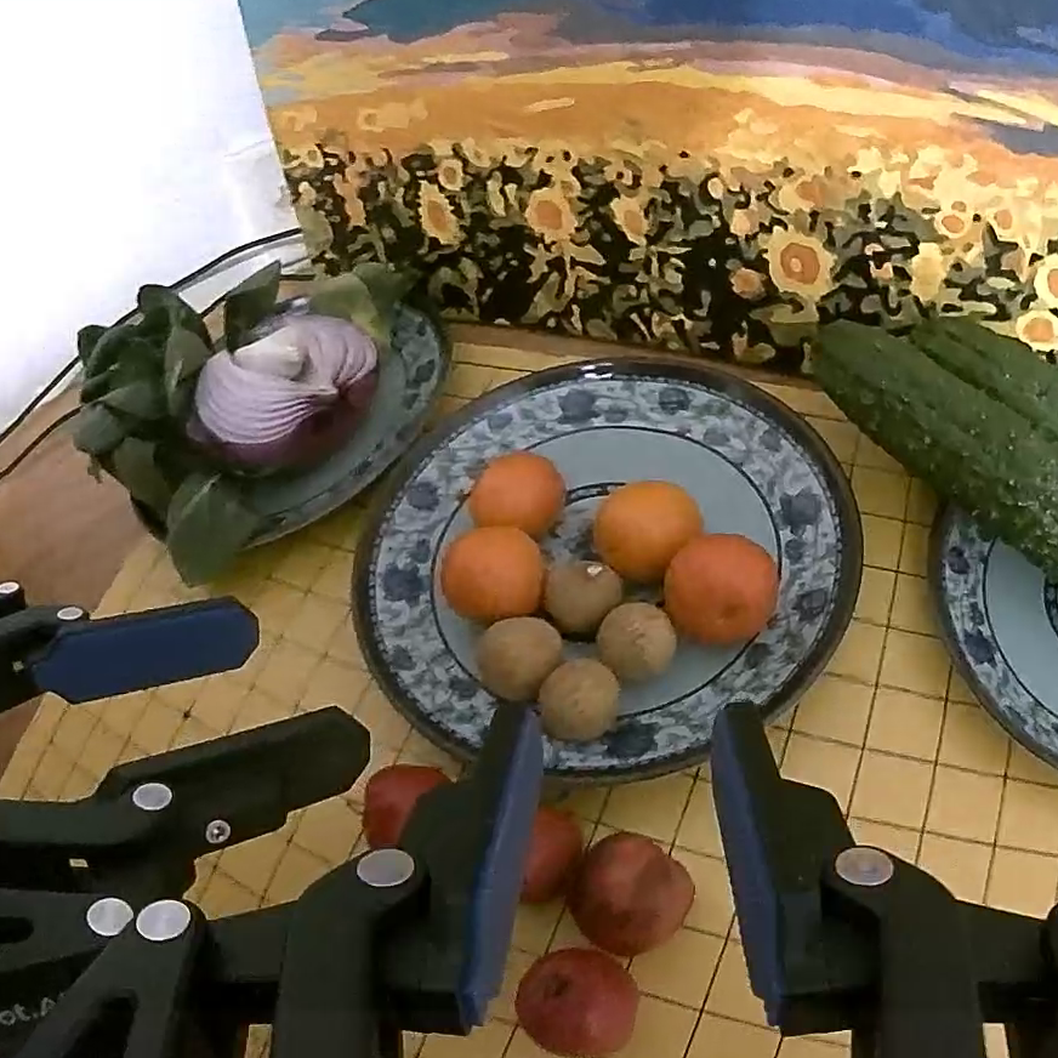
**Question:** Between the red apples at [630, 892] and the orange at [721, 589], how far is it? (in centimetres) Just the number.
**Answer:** 9.0

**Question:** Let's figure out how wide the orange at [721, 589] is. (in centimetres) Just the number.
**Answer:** 3.4

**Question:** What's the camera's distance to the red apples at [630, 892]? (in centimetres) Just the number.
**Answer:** 17.2

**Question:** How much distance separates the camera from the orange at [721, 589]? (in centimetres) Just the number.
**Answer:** 21.7

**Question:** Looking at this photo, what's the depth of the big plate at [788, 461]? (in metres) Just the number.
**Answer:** 0.270

